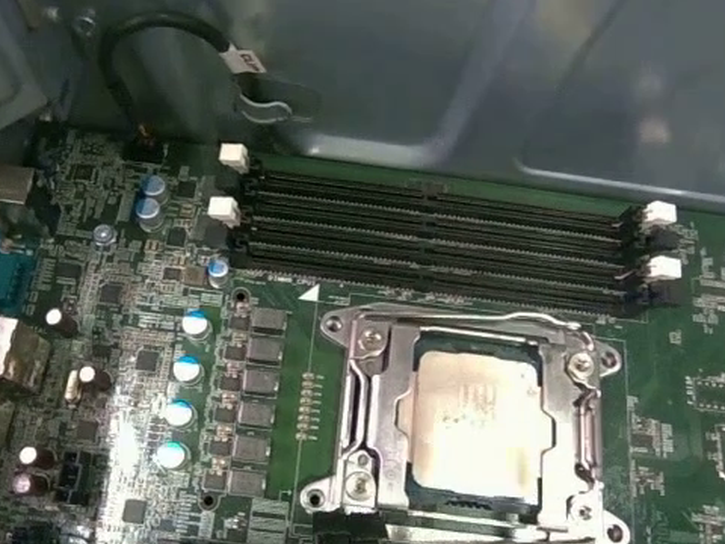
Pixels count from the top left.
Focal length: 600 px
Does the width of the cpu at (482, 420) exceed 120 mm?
no
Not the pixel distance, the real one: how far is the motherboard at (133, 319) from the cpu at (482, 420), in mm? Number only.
118
